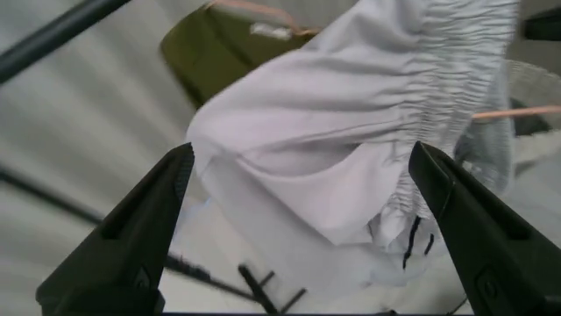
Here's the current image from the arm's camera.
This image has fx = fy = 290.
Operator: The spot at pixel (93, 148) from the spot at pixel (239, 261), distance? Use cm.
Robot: 76.2 centimeters.
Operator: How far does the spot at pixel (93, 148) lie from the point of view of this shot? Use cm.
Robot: 106.3 centimeters.
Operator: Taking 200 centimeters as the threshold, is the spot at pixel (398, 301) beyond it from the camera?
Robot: No.
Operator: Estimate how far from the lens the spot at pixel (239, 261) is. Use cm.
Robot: 130.5 centimeters.
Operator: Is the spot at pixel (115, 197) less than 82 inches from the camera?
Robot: Yes.
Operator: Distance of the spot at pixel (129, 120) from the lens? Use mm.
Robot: 1069 millimeters.
